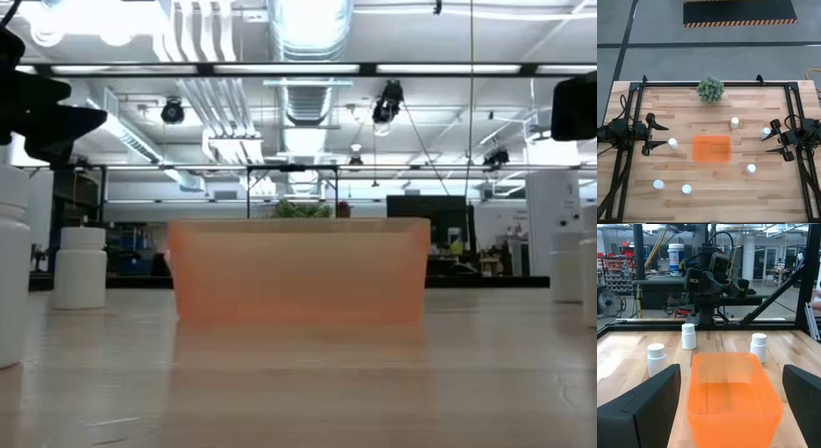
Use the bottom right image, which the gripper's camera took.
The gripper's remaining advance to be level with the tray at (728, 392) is 9.6 inches.
